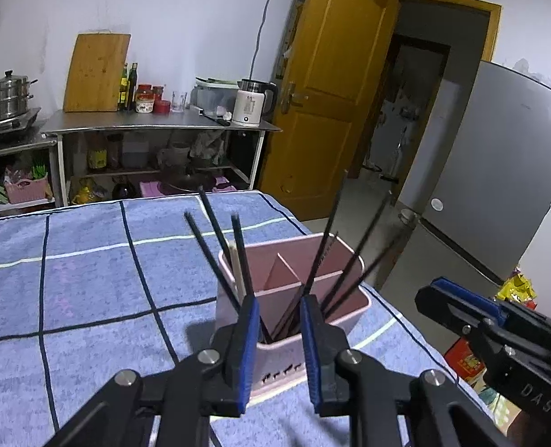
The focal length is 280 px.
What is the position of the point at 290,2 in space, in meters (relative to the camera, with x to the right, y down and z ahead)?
(0.096, -1.475, 1.400)

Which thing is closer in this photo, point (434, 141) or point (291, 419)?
point (291, 419)

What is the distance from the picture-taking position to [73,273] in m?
0.327

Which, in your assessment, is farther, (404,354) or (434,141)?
(434,141)

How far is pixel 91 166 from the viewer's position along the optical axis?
3.971ft

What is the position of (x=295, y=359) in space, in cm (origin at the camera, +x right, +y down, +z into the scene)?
(2.0, 13.8, 25.5)

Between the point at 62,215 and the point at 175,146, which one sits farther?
the point at 175,146

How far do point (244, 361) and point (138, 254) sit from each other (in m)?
0.388

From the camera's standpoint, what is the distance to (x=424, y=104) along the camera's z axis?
288.7cm

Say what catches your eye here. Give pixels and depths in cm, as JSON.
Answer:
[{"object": "pink caddy", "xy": [281, 359], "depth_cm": 23.5}, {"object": "blue checked cloth", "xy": [58, 283], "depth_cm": 30.0}]

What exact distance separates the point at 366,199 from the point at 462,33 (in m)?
2.228

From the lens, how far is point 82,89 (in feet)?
3.412

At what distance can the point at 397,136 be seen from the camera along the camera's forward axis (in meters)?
3.634

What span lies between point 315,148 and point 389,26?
1128 millimetres

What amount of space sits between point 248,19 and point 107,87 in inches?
36.66

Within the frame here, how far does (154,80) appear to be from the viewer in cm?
128.9

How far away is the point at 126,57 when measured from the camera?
44.20 inches

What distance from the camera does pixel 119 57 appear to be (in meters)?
1.065
